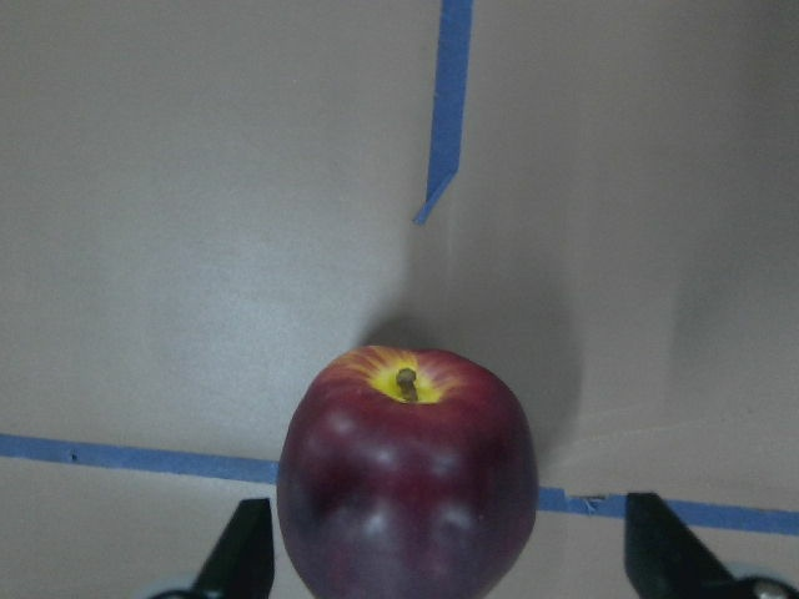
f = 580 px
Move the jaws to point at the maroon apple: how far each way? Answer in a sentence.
Lining the jaws up with the maroon apple requires a translation of 1.0 cm to the left and 1.4 cm up.

